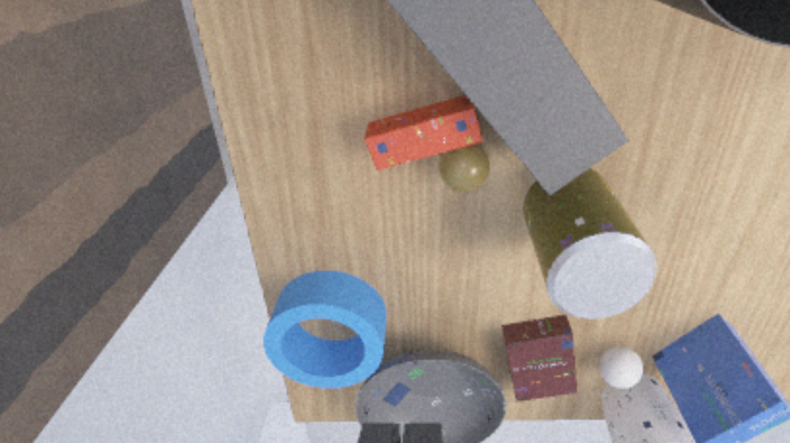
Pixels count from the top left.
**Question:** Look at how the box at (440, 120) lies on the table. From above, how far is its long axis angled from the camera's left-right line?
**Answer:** 19°.

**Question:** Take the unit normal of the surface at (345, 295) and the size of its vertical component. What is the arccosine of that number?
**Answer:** 90°.

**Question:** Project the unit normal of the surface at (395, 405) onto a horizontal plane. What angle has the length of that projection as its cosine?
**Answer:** 58°.

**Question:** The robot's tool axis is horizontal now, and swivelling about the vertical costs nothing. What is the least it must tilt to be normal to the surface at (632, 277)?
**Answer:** 90°.

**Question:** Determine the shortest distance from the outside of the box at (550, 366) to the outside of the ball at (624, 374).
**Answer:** 2.6 centimetres.

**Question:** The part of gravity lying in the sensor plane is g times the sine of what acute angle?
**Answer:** 32°.

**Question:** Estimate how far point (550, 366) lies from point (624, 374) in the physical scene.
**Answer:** 7.2 centimetres.

